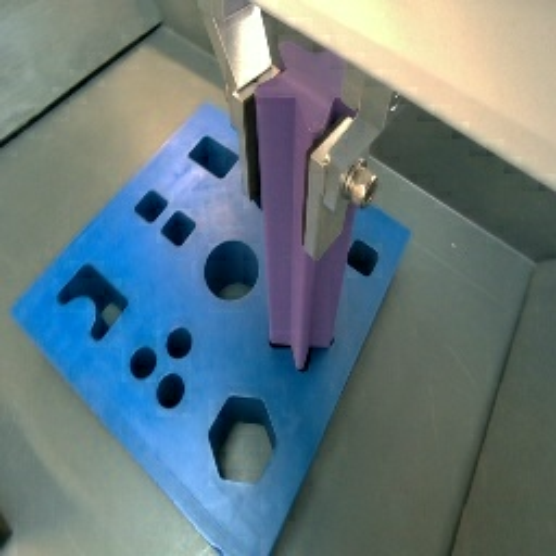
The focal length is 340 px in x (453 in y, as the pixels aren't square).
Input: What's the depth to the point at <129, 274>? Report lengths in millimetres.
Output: around 262mm
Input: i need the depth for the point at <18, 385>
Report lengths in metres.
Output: around 0.274m
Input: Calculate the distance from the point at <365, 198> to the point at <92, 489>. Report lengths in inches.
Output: around 9.8in
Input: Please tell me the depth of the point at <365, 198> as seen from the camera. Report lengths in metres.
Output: around 0.111m
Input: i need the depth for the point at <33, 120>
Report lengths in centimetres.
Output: around 41.1cm
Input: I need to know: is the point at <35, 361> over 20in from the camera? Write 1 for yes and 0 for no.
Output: 0
